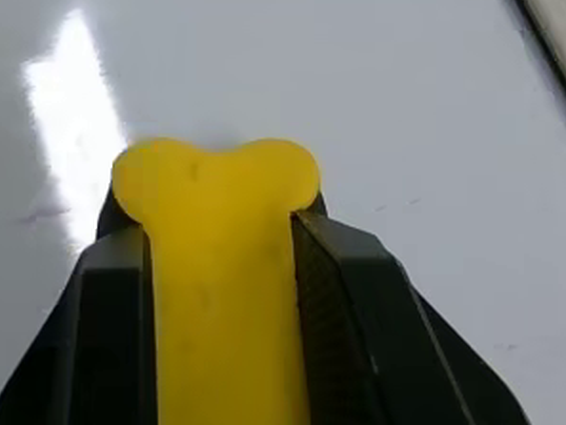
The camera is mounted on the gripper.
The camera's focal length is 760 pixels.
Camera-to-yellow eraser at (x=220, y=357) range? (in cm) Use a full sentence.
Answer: The distance from the camera to the yellow eraser at (x=220, y=357) is 9.1 cm.
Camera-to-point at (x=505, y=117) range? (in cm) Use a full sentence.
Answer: Seen from the camera, the point at (x=505, y=117) lies at a depth of 14.3 cm.
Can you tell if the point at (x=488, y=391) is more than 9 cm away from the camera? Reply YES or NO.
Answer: NO
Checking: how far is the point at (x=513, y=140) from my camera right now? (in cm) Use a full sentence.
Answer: The point at (x=513, y=140) sits 14.2 cm from the camera.
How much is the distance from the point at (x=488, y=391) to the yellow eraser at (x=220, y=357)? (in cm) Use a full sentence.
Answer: The vector from the point at (x=488, y=391) to the yellow eraser at (x=220, y=357) has a length of 3.2 cm.
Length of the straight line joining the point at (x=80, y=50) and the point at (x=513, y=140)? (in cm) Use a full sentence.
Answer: A straight line from the point at (x=80, y=50) to the point at (x=513, y=140) would be 7.8 cm long.
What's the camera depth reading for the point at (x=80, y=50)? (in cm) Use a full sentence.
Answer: The range from the camera to the point at (x=80, y=50) is 13.0 cm.
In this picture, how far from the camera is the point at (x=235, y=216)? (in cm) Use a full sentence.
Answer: The distance from the camera to the point at (x=235, y=216) is 10.2 cm.
